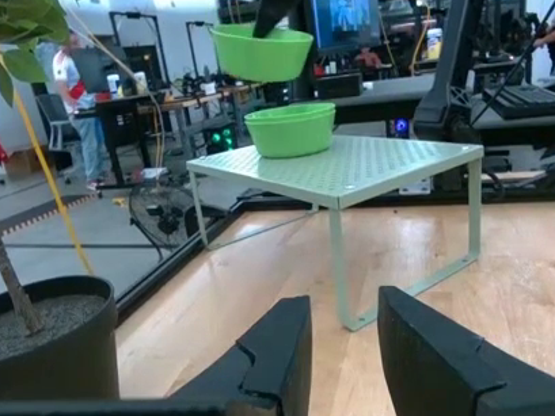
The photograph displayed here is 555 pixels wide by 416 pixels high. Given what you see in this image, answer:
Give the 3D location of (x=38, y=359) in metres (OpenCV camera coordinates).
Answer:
(-0.161, 0.103, 0.299)

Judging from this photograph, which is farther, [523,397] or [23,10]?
[23,10]

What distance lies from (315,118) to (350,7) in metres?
0.730

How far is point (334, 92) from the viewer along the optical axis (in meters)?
1.125

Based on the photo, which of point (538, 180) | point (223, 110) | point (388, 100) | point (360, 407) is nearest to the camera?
point (360, 407)

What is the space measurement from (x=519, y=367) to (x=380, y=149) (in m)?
0.474

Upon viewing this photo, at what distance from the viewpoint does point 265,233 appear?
2.299 feet

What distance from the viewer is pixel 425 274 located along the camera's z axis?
1.615 feet

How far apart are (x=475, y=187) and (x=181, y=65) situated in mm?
4510

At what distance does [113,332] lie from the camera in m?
0.362

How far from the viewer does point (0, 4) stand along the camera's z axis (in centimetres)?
31.3

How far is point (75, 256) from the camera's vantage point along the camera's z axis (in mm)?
2889

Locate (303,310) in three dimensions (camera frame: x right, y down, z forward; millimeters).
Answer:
(5, 21, 90)

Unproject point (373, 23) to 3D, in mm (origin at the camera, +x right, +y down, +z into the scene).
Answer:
(271, -517, 1237)

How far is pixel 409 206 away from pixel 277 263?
0.875 feet

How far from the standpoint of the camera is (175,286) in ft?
1.875

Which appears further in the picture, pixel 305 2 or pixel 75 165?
pixel 75 165

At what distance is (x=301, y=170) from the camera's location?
483mm

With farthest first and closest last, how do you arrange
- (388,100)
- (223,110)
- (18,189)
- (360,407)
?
(18,189) > (223,110) > (388,100) > (360,407)

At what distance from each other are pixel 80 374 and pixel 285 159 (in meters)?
0.326

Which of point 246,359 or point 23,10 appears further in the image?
point 23,10

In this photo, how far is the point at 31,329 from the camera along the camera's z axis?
34.2cm

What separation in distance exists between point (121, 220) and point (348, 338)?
3386mm
